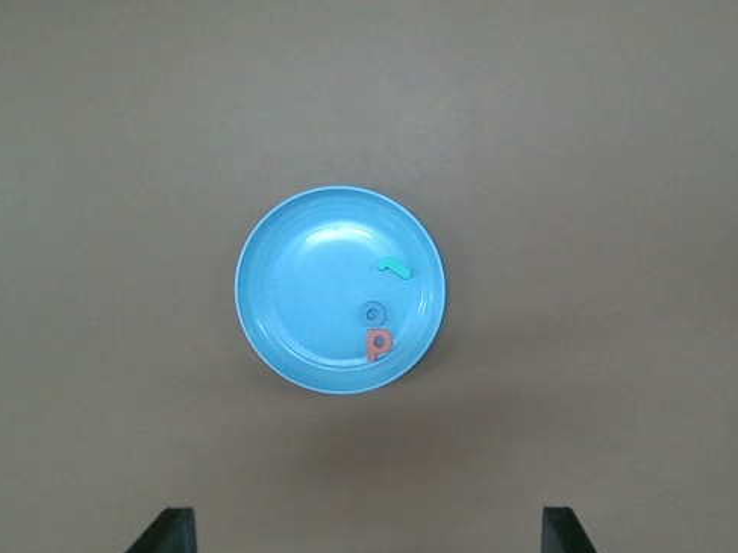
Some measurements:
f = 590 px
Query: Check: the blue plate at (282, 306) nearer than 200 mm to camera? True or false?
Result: false
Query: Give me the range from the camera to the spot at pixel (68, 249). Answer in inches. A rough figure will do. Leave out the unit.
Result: 23
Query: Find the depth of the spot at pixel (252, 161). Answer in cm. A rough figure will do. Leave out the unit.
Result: 57
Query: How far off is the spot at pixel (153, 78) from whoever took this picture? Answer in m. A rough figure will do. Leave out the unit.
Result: 0.57
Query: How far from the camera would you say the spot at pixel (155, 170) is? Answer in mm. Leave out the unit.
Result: 577
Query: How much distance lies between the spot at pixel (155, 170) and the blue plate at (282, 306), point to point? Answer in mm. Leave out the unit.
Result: 177
